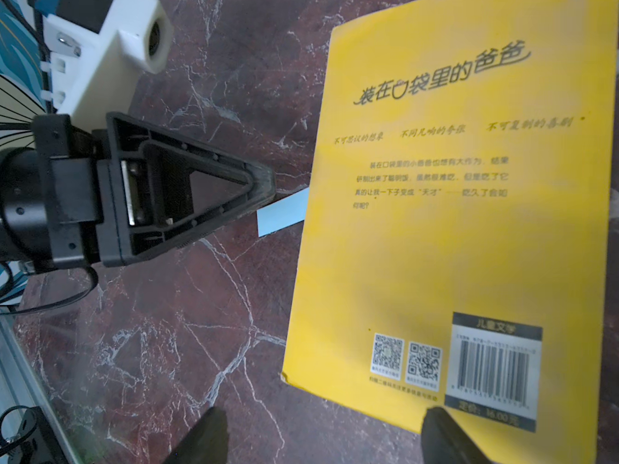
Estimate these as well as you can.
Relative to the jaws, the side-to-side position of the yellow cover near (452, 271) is 6 centimeters right.
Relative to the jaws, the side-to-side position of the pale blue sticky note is 3 centimeters left.
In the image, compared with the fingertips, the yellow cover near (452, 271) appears higher.
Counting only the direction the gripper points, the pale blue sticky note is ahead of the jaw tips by 15 centimeters.
